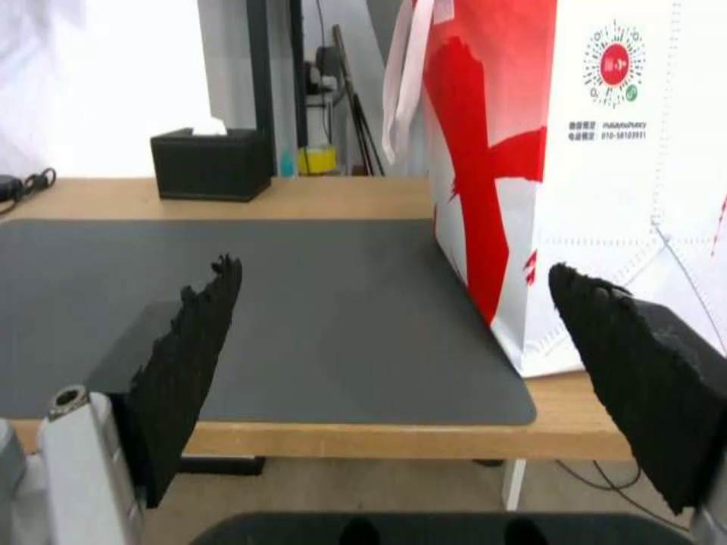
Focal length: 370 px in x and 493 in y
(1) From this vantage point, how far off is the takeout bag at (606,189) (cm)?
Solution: 28.4 centimetres
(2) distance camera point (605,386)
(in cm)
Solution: 9.9 centimetres
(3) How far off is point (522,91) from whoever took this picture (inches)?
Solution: 11.0 inches
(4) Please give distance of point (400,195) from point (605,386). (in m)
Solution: 0.675 metres
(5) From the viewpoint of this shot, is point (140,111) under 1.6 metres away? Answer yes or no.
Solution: yes
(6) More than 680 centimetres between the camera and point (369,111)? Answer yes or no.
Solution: no
